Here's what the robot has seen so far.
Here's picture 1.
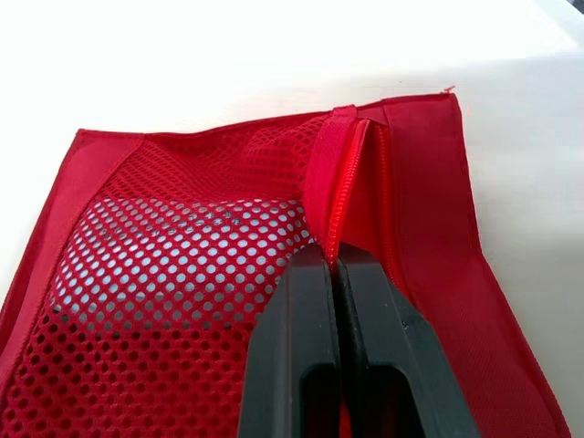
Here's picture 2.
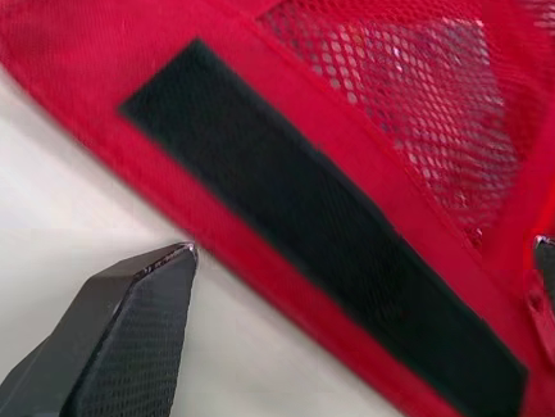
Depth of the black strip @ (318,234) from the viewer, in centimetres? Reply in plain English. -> It's about 10.9 centimeters away.
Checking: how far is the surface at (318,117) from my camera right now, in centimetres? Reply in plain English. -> I'd estimate 11.9 centimeters.
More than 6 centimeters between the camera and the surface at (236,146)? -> yes
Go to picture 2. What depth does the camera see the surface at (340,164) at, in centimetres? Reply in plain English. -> That's 11.7 centimeters.
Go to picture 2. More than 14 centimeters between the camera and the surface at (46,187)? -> no
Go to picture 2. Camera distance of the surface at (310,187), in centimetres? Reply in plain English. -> The surface at (310,187) sits about 11.2 centimeters away.
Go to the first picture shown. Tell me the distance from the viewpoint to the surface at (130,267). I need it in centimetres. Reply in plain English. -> Looks like 10.4 centimeters.
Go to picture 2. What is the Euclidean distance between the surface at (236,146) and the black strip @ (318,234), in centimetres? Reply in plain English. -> Roughly 2.5 centimeters.
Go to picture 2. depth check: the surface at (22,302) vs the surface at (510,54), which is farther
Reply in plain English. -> It would be the surface at (510,54).
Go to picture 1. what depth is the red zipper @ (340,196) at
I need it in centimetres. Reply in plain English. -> It's 9.5 centimeters away.
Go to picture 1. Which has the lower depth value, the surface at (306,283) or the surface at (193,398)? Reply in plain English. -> The surface at (306,283) is closest.
